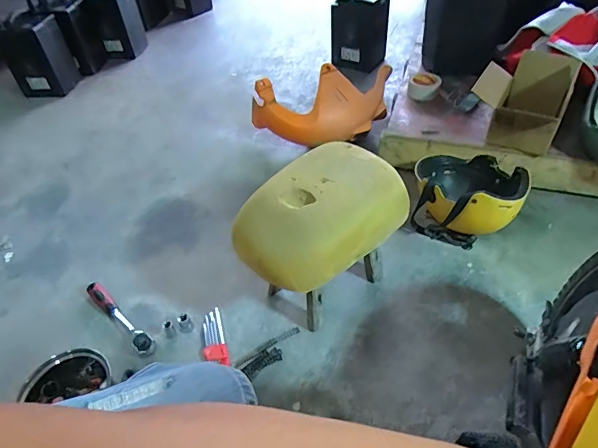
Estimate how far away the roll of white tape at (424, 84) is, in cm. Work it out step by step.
Edges: (407, 85), (441, 85)
Physical size: about 10.3 cm
Apparent size = 441 - 407 = 34 px
Focal length: about 420 px
Depth = focal length * physical size / apparent size = 420 * 10.3 / 34 = 127.2 cm
